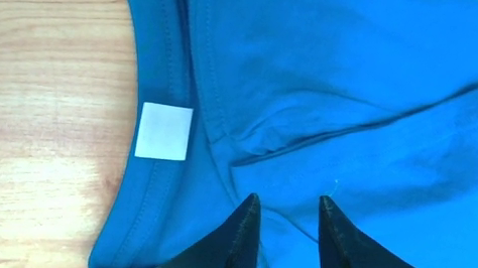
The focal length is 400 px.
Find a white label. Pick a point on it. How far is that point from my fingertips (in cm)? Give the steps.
Where the fingertips would meet: pixel (288, 208), depth ≈ 14.9 cm
White label: pixel (164, 125), depth ≈ 18.1 cm
Forward = object depth - fingertip depth = 18.1 - 14.9 = 3.2 cm
Right of the fingertips ≈ -5.7 cm
Down from the fingertips ≈ -3.4 cm
Distance = sqrt(forward^2 + right^2 + down^2) = sqrt(3.2^2 + (-5.7)^2 + (-3.4)^2) = 7.4 cm
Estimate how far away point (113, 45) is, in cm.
17.1
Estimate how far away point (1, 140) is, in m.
0.164
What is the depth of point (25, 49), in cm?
16.0
